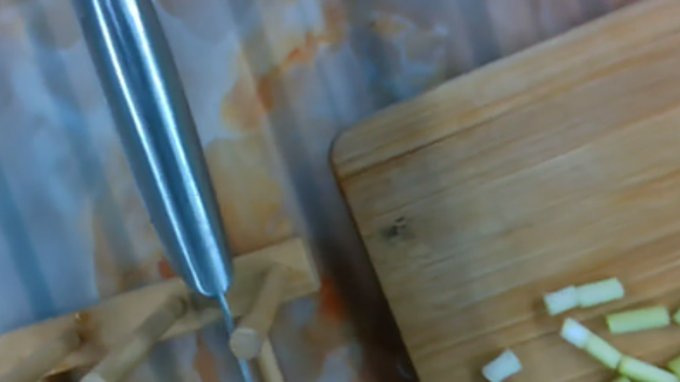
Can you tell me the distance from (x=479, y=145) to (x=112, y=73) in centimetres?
13.5

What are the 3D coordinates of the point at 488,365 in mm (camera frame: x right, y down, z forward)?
(55, 65, 289)

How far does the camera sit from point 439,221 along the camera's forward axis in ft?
0.948

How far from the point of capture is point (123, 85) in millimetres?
212

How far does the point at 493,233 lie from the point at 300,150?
0.262ft

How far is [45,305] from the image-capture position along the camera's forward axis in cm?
31.6

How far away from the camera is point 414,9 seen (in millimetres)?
301

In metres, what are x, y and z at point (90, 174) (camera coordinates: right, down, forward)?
(-0.101, -0.007, 0.310)

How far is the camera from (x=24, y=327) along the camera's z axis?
300mm

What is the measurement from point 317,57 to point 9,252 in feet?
0.493

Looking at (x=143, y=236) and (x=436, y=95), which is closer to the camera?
(x=436, y=95)

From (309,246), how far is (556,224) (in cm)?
9.3

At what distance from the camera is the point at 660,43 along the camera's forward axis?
0.282 m

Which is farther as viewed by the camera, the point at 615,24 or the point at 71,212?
the point at 71,212

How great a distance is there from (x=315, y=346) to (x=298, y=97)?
0.100 metres

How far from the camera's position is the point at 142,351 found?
24.1cm

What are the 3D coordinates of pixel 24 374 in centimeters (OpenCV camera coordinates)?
(-10.6, 6.1, 25.2)

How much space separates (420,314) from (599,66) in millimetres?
108

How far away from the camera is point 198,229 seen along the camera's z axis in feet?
0.718

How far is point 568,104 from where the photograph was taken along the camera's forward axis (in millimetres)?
284

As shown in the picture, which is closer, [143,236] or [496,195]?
[496,195]
